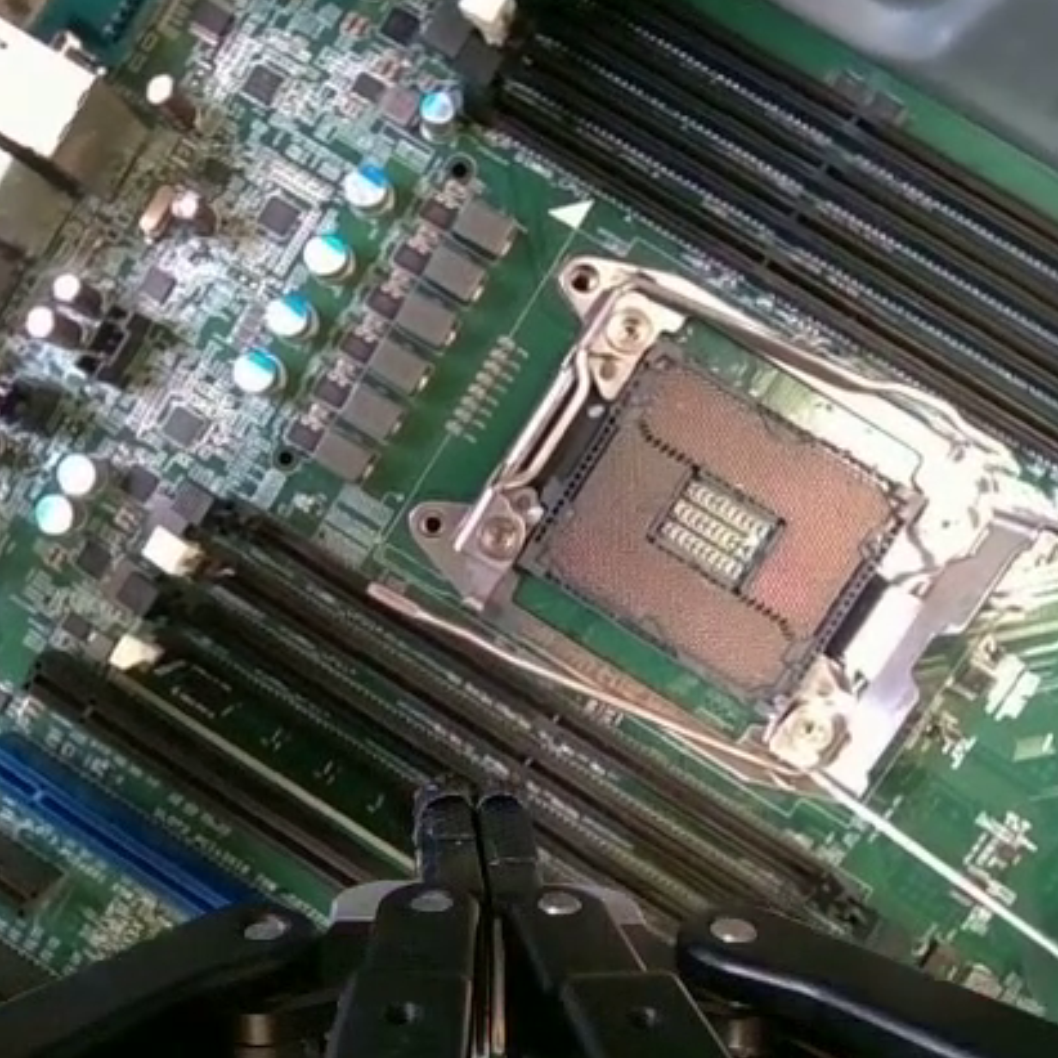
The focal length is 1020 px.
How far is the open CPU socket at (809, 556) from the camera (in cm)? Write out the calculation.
Physical size ≈ 8.7 cm
Edge pixels: (528, 420), (961, 630)
Apparent size = √((961 − 528)² + (630 − 420)²) = 481 px
Distance from the camera = focal length × physical size / apparent size = 1020 × 8.7 / 481 = 18.4 cm
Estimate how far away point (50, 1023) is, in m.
0.09
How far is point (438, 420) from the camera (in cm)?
20.1
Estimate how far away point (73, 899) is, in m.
0.21
